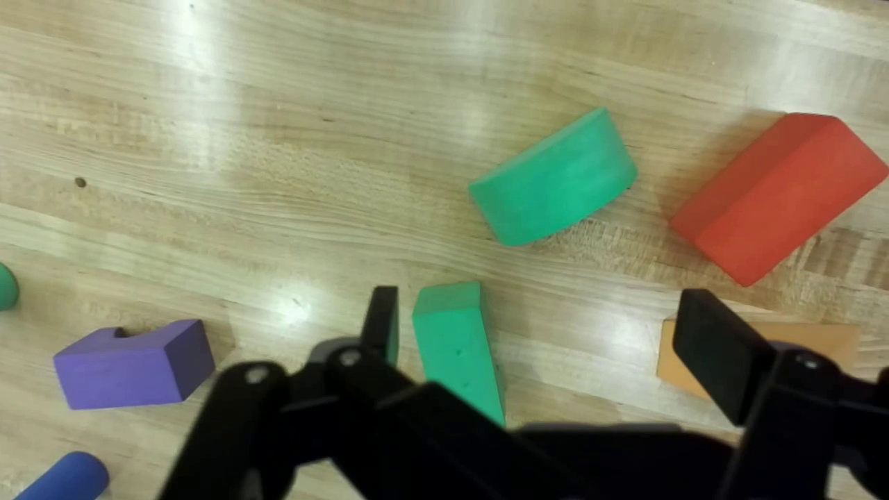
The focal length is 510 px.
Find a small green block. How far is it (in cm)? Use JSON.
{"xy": [456, 350], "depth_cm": 26.7}
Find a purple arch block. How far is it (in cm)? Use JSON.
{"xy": [133, 368], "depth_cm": 29.1}
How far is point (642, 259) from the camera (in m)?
0.280
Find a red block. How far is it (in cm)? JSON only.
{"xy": [785, 198], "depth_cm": 22.4}
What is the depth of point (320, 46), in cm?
26.6
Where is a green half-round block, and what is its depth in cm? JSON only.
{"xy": [555, 180], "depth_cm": 23.1}
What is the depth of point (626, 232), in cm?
27.7
